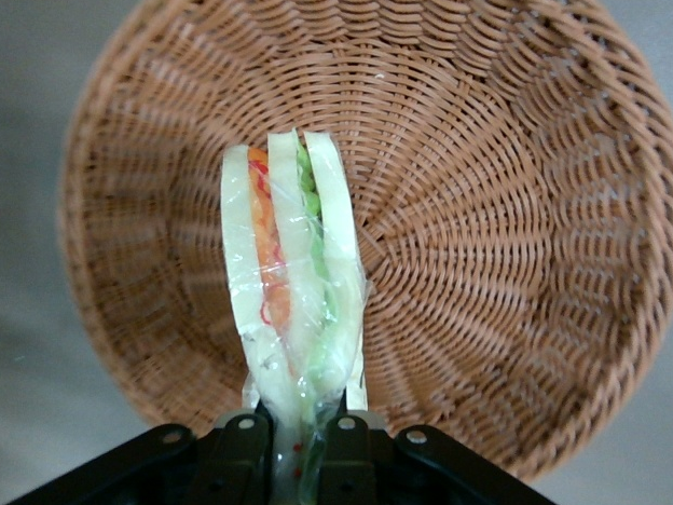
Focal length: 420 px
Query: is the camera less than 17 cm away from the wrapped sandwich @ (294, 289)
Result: Yes
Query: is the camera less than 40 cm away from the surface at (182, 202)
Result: Yes
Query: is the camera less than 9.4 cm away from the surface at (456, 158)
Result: No
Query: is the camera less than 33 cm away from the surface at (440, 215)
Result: Yes
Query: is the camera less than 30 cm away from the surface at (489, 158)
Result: Yes
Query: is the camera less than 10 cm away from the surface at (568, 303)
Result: No
